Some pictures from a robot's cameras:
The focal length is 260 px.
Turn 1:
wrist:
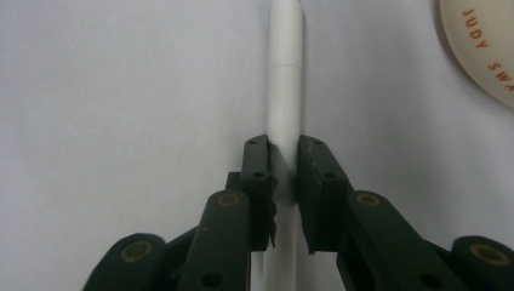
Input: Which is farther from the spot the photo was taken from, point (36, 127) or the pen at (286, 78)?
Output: point (36, 127)
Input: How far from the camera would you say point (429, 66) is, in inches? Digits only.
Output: 4
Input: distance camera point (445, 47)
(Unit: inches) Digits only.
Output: 4
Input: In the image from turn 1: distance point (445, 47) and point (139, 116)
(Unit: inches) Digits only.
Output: 5
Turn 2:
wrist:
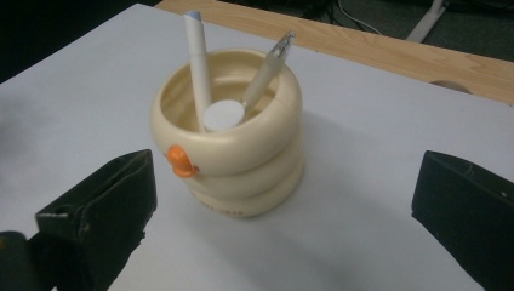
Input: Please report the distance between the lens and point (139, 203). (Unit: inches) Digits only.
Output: 3
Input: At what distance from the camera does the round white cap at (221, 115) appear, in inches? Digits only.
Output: 6
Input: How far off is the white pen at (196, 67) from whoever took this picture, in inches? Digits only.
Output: 7
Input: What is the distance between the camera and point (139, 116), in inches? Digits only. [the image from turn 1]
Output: 4
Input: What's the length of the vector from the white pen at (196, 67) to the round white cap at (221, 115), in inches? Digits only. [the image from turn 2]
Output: 2
